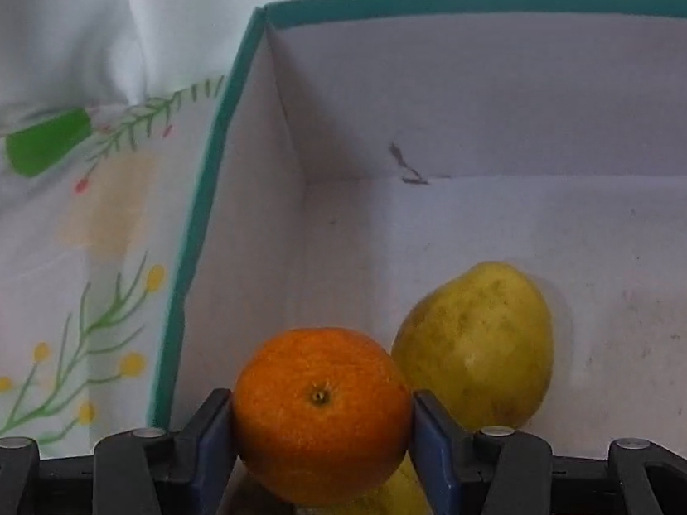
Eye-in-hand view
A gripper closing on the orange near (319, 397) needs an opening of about 0.039 meters.
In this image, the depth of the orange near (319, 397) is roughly 0.127 meters.
